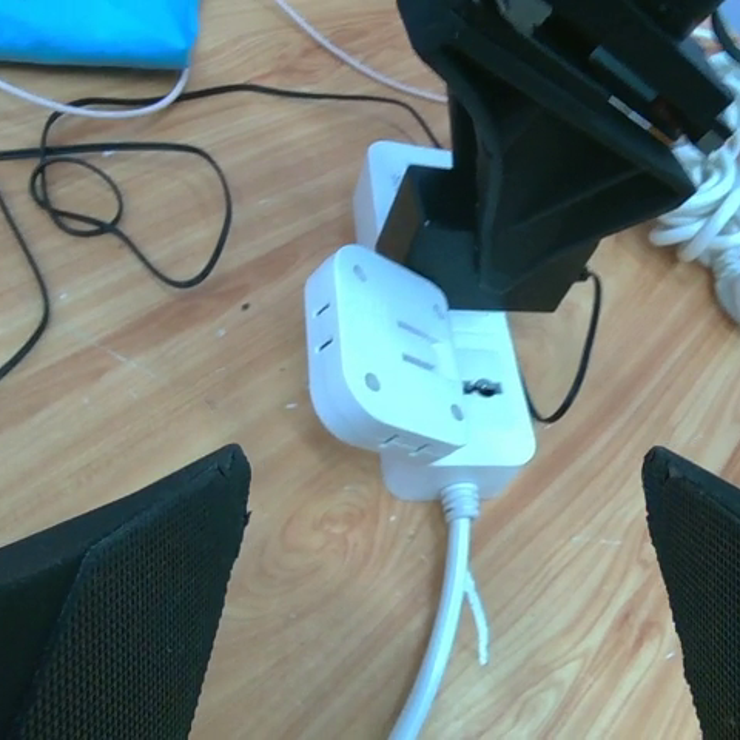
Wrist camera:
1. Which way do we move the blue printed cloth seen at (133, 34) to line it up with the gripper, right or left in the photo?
Right
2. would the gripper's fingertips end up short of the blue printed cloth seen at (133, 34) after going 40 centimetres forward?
No
